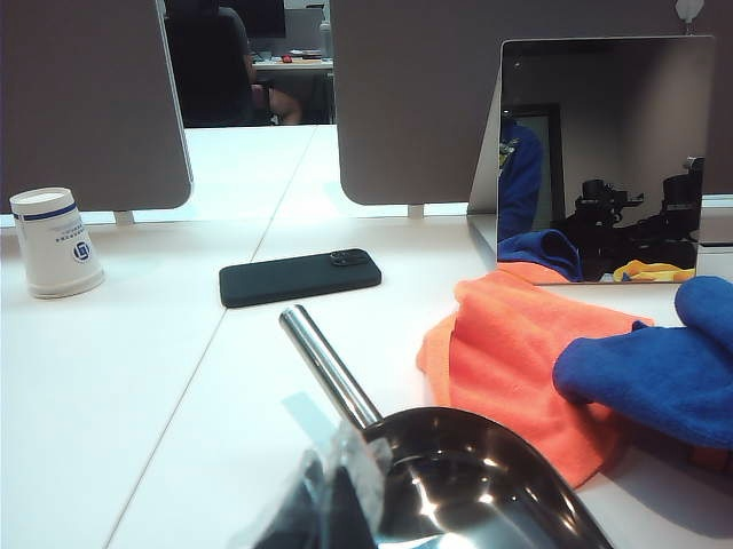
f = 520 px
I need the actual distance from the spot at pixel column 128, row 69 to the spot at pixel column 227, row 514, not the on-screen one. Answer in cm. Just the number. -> 54.5
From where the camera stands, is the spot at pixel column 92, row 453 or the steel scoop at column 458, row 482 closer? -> steel scoop at column 458, row 482
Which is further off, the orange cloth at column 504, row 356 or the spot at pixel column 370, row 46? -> spot at pixel column 370, row 46
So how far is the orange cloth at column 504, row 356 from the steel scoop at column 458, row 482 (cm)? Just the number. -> 13.8
